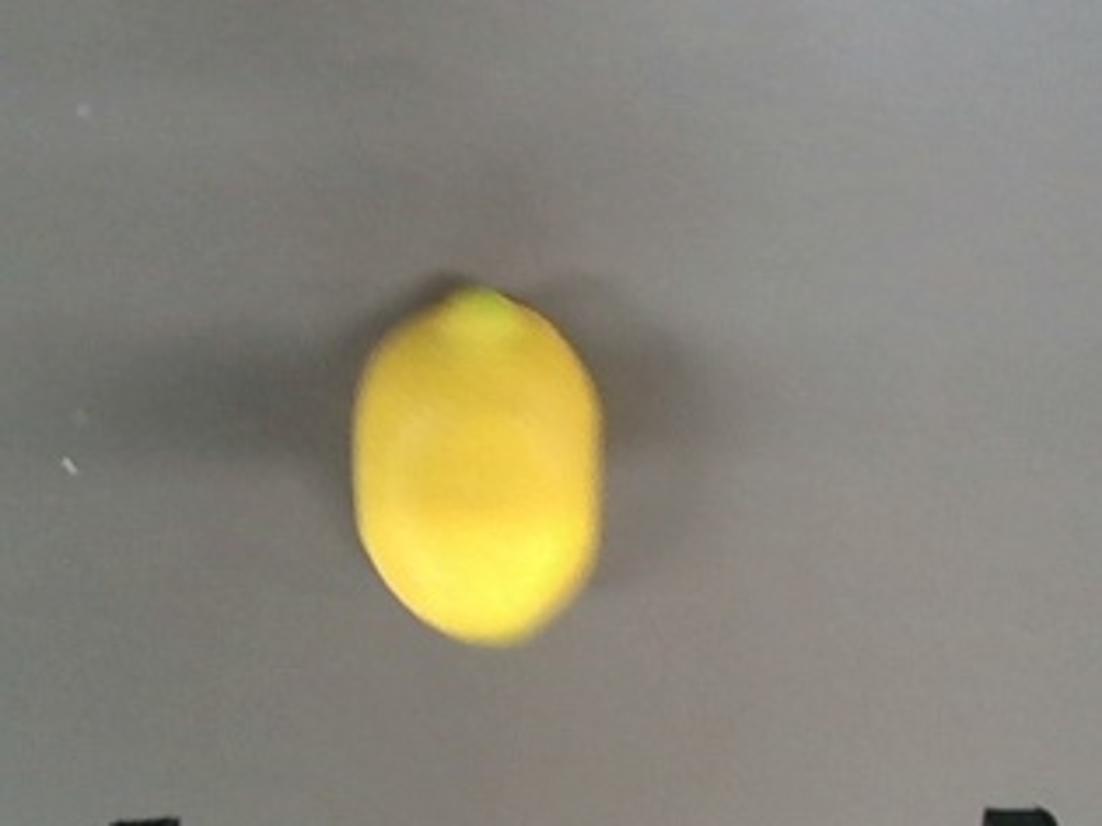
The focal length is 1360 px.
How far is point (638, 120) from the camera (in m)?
0.34
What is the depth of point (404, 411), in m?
0.31
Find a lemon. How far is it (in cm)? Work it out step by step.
Location: (474, 407)
Endpoints: (477, 288), (477, 642)
Apparent size = 642 - 288 = 354 px
Real size ~ 8.7 cm
Distance = focal length * real size / apparent size = 1360 * 8.7 / 354 = 33.4 cm
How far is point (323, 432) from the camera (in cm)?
36.4
